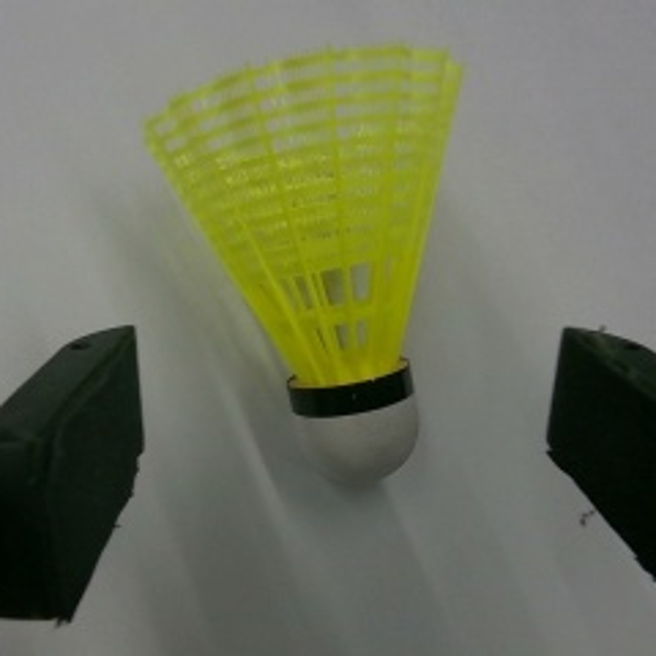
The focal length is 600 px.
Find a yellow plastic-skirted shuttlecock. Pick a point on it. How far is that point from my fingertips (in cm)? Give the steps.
Where the fingertips would meet: at (344, 362), depth: about 11.2 cm
Yellow plastic-skirted shuttlecock: at (343, 258), depth: about 10.7 cm
Ahead = object depth - fingertip depth = 10.7 - 11.2 = -0.5 cm
Right of the fingertips: about -0.1 cm
Down from the fingertips: about -1.9 cm
Straight-line distance = sqrt(ahead^2 + right^2 + down^2) = sqrt((-0.5)^2 + (-0.1)^2 + (-1.9)^2) = 2.0 cm
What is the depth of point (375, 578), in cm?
13.2
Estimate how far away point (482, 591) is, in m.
0.136
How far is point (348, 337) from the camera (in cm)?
11.3
